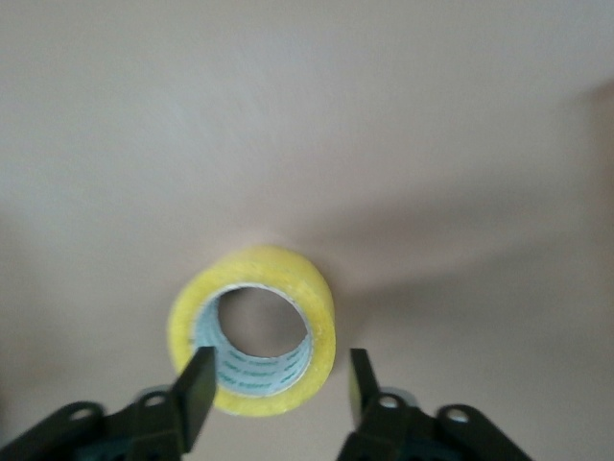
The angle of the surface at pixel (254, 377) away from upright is 8°.
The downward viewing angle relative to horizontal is 80°.
